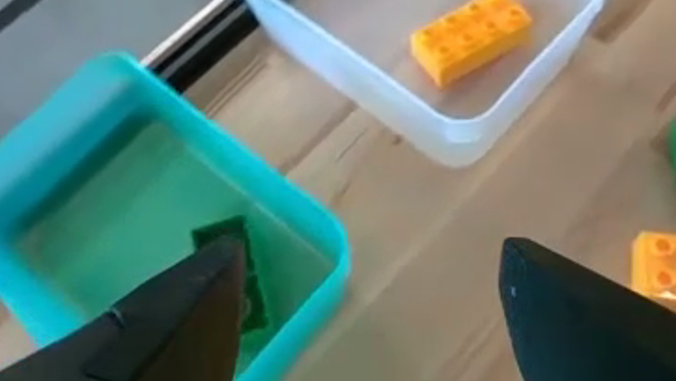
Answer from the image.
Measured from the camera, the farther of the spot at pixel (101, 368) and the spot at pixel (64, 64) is the spot at pixel (64, 64).
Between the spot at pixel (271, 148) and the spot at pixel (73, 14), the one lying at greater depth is the spot at pixel (73, 14).
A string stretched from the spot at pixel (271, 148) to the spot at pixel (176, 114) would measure 0.059 meters.
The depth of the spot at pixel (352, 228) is 0.334 meters.
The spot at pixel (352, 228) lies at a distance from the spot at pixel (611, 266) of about 0.134 meters.
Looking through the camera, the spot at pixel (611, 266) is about 0.306 meters away.
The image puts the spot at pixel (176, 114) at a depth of 0.341 meters.
